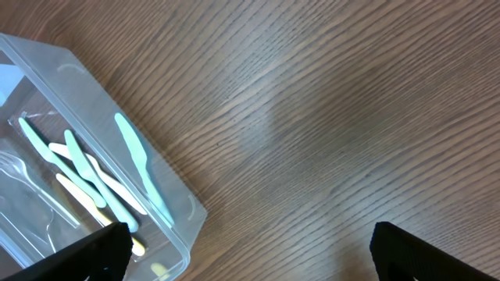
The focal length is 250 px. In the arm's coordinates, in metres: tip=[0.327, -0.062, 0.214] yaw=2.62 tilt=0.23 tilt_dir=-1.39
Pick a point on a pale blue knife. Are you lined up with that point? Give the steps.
Pale blue knife: pixel (136, 148)
Spot straight below the gripper: (276, 123)
Error right in the picture ≈ -0.184 m
Error up in the picture ≈ -0.039 m
Picture right, in the arm's axes = (cos(yaw), sin(yaw)) = (cos(2.62), sin(2.62)) = (-0.867, 0.498)
Picture up, in the arm's axes = (-sin(yaw), cos(yaw)) = (-0.498, -0.867)
Move = error right · picture right + error up · picture up = -0.184 · (-0.867, 0.498) + (-0.039) · (-0.498, -0.867) = (0.179, -0.058) m
New position = tip + move = (0.327, -0.062) + (0.179, -0.058) = (0.506, -0.120) m
Length of the move = √(0.179² + (-0.058)²) = 0.188 m
Lined up (within 0.02 m)? 0.188 ≥ 0.02, so no
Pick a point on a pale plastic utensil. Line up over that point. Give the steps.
Pale plastic utensil: pixel (79, 194)
Spot straight below the gripper: (276, 123)
Error right in the picture ≈ -0.288 m
Error up in the picture ≈ -0.117 m
Picture right, in the arm's axes = (cos(yaw), sin(yaw)) = (cos(2.62), sin(2.62)) = (-0.867, 0.498)
Picture up, in the arm's axes = (-sin(yaw), cos(yaw)) = (-0.498, -0.867)
Move = error right · picture right + error up · picture up = -0.288 · (-0.867, 0.498) + (-0.117) · (-0.498, -0.867) = (0.308, -0.042) m
New position = tip + move = (0.327, -0.062) + (0.308, -0.042) = (0.635, -0.104) m
Length of the move = √(0.308² + (-0.042)²) = 0.311 m
Already lined up (within 0.02 m)? 0.311 ≥ 0.02, so no
